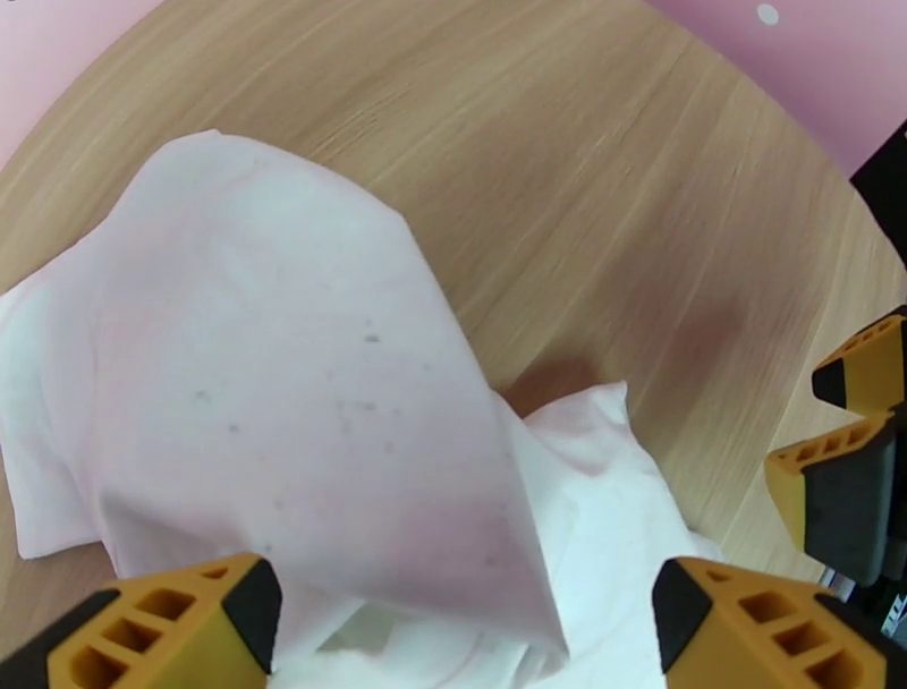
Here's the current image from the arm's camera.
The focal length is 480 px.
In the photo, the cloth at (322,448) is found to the left of the gripper.
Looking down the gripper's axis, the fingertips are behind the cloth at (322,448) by 57mm.
